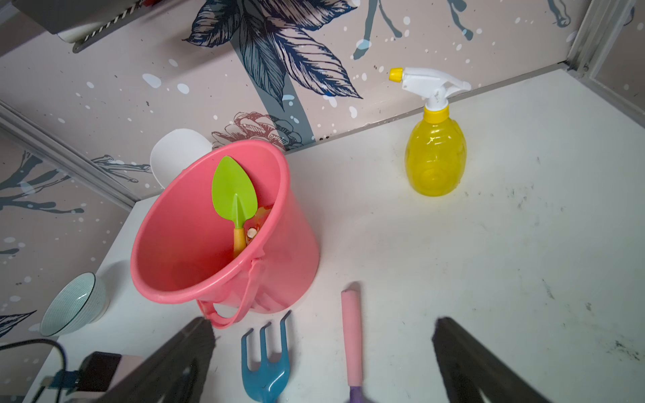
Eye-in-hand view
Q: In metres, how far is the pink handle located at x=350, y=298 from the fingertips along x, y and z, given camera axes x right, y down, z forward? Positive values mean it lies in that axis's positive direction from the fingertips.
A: (0.036, 0.077, 0.216)
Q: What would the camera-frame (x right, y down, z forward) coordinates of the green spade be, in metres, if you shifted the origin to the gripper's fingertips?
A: (-0.146, -0.063, 0.273)
